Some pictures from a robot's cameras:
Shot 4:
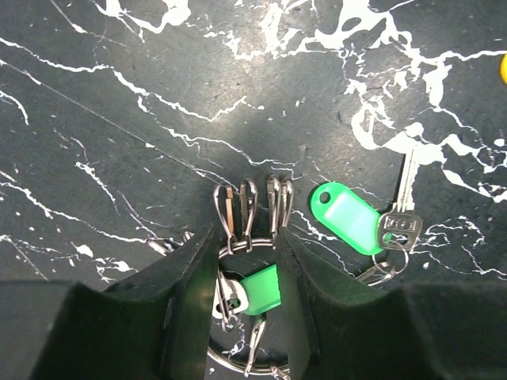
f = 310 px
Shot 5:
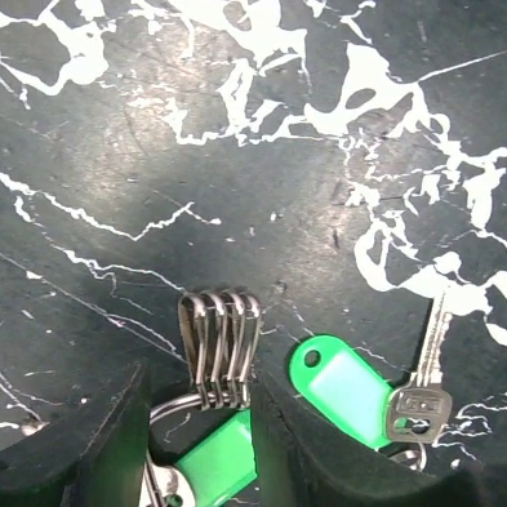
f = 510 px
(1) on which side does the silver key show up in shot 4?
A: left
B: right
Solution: B: right
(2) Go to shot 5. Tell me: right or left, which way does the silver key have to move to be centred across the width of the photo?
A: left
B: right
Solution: B: right
